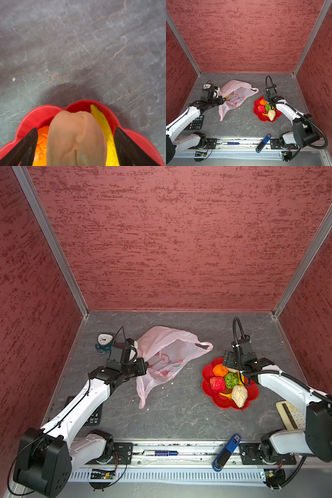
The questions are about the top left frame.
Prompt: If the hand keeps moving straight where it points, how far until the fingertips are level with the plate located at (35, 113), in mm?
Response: 51 millimetres.

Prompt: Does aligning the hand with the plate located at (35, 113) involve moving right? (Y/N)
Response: N.

